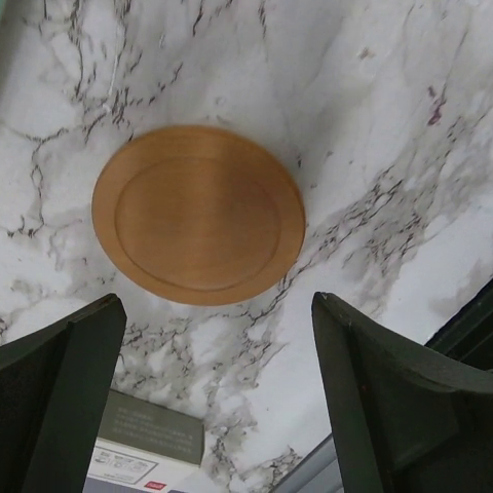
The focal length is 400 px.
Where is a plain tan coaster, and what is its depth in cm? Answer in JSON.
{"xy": [198, 215], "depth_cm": 16.7}
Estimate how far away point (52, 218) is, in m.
0.18
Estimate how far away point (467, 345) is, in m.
0.22
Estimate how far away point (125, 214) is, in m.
0.17
